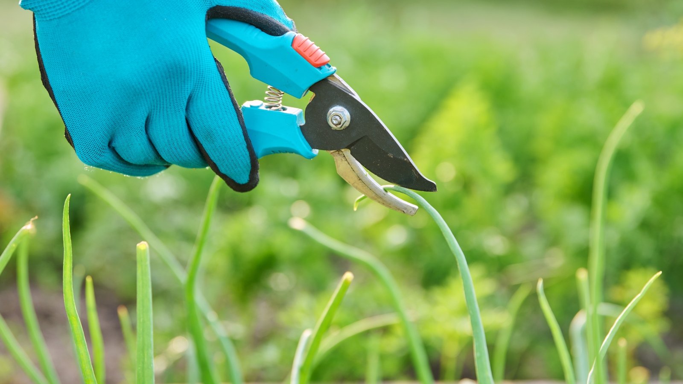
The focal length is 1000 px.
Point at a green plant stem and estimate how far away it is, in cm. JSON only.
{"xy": [71, 301], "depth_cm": 44.6}
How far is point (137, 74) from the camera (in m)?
0.463
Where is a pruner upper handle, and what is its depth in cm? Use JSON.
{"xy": [273, 55], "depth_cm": 46.1}
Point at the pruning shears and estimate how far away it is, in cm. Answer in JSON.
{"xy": [321, 113], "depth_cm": 47.4}
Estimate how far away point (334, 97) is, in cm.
47.1
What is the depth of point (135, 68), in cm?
46.2
